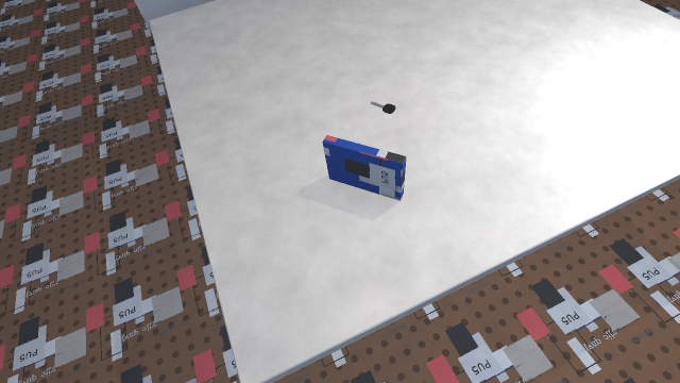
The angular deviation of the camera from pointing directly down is 36°.
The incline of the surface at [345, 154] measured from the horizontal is 90°.
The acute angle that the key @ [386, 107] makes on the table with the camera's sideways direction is 33°.
